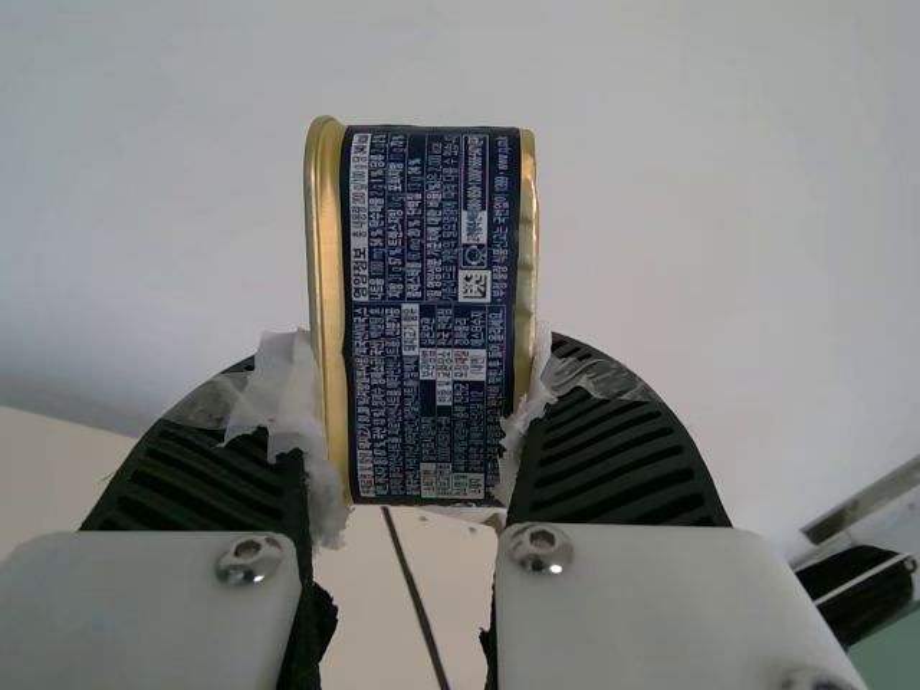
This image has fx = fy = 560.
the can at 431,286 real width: 4.6 centimetres
